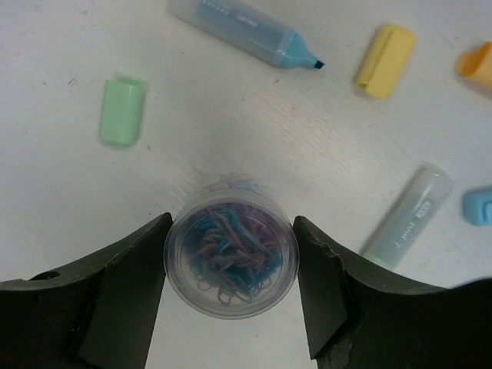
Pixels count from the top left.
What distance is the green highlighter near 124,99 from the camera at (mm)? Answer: I'd estimate 188 mm.
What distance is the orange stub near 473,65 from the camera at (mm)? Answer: I'd estimate 188 mm.
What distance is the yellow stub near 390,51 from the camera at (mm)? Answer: I'd estimate 183 mm.
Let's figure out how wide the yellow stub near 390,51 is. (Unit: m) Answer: Around 0.024 m, I'd say.
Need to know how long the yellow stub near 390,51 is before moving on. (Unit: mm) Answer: About 43 mm, I think.
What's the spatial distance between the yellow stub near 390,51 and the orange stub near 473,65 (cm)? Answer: It comes to 5.6 cm.
